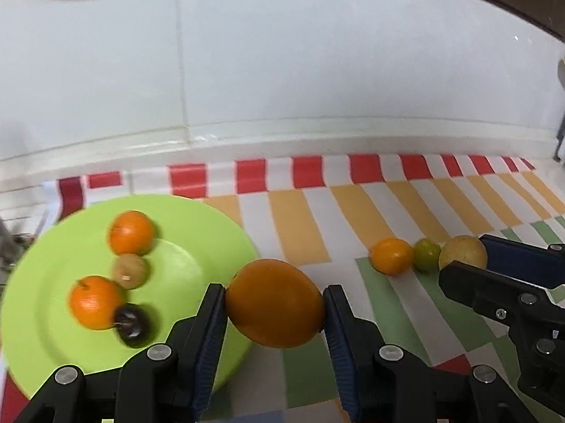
* **the large orange near column 276, row 303 width (real) (cm):** 3.7
* **sensor-to-large orange near column 276, row 303 distance (cm):** 10.6
* **d(the green plate near column 34, row 326, the large orange near column 276, row 303) (cm):** 20.8
